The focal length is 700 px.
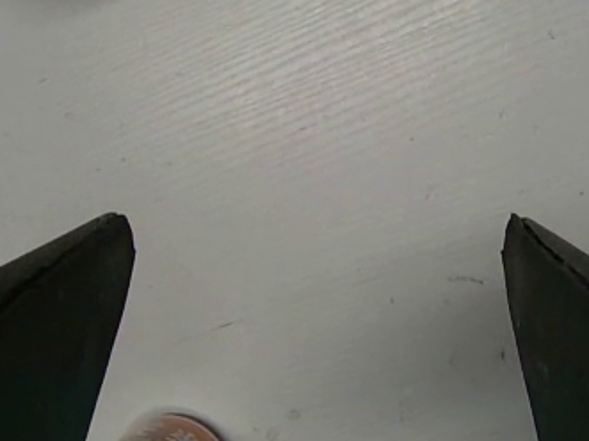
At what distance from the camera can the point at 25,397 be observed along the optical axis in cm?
10.8

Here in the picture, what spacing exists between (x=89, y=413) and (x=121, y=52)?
0.237 metres

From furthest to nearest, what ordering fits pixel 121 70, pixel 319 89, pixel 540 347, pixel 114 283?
pixel 121 70
pixel 319 89
pixel 114 283
pixel 540 347

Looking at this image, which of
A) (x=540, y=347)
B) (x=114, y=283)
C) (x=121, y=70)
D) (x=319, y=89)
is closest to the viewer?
(x=540, y=347)

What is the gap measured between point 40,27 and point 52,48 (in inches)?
0.50

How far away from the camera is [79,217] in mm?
350

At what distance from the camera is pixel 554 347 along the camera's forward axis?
115 mm

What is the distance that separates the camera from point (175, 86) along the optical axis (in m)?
0.331

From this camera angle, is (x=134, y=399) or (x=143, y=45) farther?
(x=134, y=399)

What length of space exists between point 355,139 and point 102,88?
0.414 feet

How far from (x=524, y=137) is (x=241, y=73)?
0.132 metres

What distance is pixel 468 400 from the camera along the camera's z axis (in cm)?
31.5

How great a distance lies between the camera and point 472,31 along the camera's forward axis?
0.969 feet

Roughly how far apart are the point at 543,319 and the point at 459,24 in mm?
206

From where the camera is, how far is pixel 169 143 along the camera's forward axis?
335 mm

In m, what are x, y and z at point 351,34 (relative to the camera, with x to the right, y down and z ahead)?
(0.026, -0.084, 0.308)

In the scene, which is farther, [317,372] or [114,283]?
[317,372]

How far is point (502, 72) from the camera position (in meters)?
0.294

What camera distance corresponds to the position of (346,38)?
309mm

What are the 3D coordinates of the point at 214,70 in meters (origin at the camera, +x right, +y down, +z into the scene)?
(-0.037, -0.071, 0.325)

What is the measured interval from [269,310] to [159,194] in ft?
0.249

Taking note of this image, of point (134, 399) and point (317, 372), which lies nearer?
point (317, 372)

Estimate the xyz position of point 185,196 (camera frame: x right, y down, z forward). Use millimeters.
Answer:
(-51, -12, 336)
